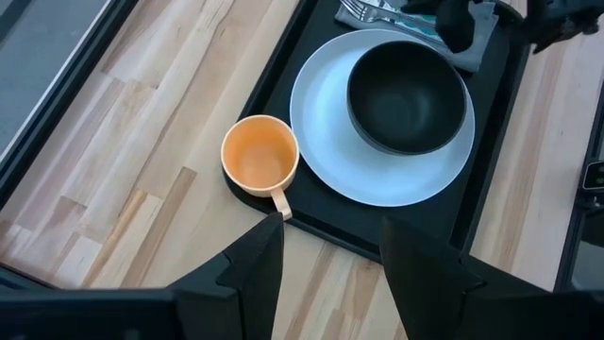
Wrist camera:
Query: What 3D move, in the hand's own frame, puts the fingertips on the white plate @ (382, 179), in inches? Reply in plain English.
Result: Measured from the fingertips in the tool frame, the white plate @ (382, 179) lies 3.9 in right, 4.0 in down and 12.1 in forward.
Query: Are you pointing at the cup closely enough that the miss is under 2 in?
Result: No.
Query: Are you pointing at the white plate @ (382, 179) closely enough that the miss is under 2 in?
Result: No.
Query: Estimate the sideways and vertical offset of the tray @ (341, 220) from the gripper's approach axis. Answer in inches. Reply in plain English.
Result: The sideways and vertical offset from the gripper's axis to the tray @ (341, 220) is 1.5 in right and 5.9 in down.
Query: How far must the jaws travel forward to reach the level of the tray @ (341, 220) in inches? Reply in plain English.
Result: Along the tool axis, the tray @ (341, 220) sits beyond the tool tip by 10.8 in.
